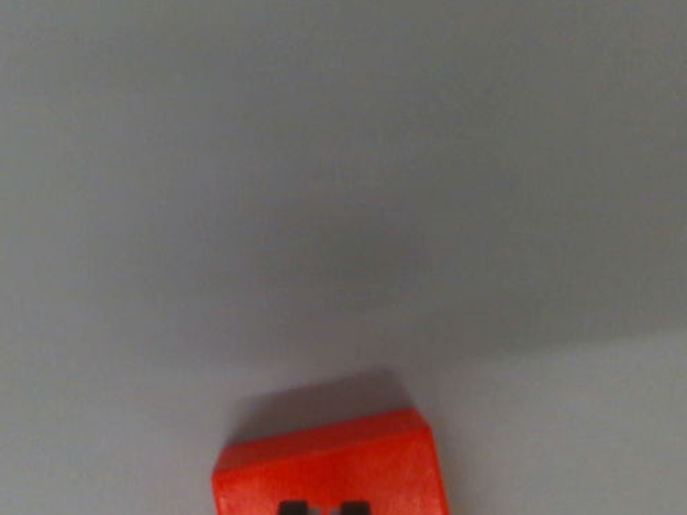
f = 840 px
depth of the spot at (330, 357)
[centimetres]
18.7
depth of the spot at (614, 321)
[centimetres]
19.1
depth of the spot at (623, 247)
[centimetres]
19.1
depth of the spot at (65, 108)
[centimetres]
18.0
